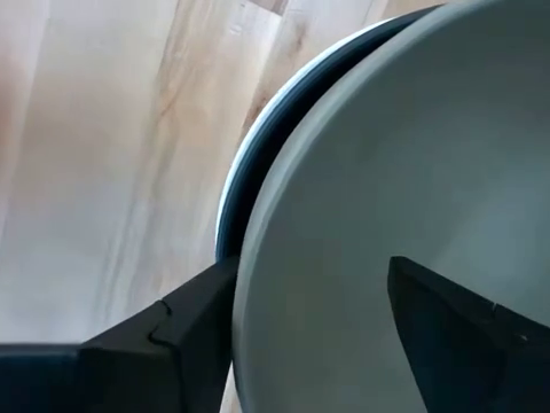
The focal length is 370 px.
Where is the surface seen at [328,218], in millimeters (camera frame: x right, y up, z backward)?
(16, -4, -107)

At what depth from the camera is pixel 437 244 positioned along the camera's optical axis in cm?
12.8

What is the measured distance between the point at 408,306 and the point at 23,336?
0.666 feet

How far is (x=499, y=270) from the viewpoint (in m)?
0.131

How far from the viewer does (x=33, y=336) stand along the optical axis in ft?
0.657

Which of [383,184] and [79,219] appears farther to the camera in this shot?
[79,219]

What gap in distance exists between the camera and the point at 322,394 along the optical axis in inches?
4.55

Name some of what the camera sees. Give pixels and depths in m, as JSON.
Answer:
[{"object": "olive-grey bowl", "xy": [470, 149], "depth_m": 0.114}]

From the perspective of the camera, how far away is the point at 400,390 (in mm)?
127

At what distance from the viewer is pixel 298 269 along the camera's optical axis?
0.107m

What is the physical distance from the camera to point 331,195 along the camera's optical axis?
4.11 inches

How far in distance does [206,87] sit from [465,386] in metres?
0.155

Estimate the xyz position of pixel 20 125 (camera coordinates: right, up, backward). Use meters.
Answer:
(-0.112, 0.036, -0.167)

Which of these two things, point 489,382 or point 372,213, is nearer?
point 489,382

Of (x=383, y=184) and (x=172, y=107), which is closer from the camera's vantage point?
(x=383, y=184)

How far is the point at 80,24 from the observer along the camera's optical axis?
0.158 metres

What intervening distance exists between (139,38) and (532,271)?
0.603ft

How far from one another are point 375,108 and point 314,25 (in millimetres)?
99
